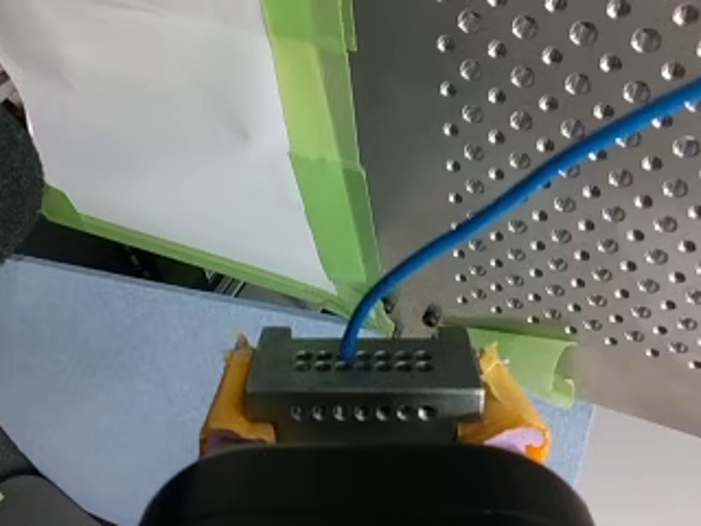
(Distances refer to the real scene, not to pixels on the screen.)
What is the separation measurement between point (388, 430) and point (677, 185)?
200 millimetres

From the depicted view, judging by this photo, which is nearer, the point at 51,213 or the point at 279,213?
the point at 279,213

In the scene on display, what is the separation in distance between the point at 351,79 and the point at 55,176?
32.0cm

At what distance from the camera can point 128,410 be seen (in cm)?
64.6

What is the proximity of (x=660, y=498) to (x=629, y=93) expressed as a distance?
355 millimetres

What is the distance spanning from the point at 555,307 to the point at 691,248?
82 mm

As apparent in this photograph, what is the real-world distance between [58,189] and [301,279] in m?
0.22

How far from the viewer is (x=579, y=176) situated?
0.913 feet

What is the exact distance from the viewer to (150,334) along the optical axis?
552mm

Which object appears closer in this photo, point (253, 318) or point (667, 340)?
point (667, 340)

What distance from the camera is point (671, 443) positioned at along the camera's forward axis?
0.42m

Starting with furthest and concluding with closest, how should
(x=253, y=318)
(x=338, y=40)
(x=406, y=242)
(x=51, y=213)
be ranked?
(x=51, y=213) > (x=253, y=318) > (x=406, y=242) > (x=338, y=40)

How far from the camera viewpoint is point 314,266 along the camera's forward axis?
1.431 feet

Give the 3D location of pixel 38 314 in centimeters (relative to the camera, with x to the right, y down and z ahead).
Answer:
(-28.2, 4.7, 59.7)

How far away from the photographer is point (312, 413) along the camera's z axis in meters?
0.12

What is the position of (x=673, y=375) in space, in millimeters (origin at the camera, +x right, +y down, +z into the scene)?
(171, 60, 348)

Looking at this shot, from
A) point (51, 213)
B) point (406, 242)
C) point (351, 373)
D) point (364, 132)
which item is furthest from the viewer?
point (51, 213)

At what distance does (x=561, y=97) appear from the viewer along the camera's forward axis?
25.3cm

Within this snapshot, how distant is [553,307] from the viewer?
35.0 centimetres

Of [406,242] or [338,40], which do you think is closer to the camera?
[338,40]

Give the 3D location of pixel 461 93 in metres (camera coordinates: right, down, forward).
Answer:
(0.045, -0.070, 0.273)

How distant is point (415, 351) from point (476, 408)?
0.02 meters

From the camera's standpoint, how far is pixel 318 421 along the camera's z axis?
0.383 feet
